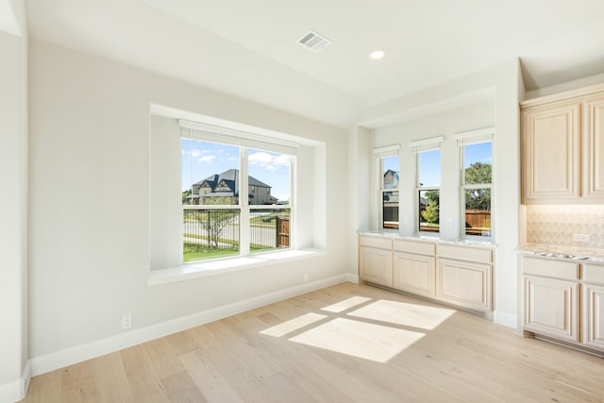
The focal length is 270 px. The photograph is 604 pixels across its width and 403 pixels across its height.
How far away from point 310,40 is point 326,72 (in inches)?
27.8

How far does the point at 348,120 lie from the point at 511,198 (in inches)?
105

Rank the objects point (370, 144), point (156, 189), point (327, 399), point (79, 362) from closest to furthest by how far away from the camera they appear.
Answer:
point (327, 399), point (79, 362), point (156, 189), point (370, 144)

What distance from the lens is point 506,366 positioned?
2.30 m

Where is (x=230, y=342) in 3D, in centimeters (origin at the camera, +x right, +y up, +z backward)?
(-73, -145, -275)

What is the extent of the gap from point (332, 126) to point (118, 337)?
13.4 ft

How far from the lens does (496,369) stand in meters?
2.27

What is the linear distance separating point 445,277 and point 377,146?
2478 mm

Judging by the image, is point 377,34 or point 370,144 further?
point 370,144

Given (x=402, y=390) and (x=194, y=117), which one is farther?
(x=194, y=117)

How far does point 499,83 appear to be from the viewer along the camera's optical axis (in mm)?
3129

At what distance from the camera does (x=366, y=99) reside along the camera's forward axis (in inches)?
169

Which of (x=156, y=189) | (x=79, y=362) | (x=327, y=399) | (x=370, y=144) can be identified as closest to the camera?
(x=327, y=399)

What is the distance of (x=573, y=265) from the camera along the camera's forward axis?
8.34ft

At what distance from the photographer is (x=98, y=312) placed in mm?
2469

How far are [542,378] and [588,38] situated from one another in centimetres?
315

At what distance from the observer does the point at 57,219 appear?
2295 millimetres

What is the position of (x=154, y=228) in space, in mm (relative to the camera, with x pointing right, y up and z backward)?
(-1772, -328, -3201)

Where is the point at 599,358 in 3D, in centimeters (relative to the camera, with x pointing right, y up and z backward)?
(272, -143, -243)

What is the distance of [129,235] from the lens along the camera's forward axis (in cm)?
265

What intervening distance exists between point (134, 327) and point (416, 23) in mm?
4007

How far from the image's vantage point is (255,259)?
3891 mm
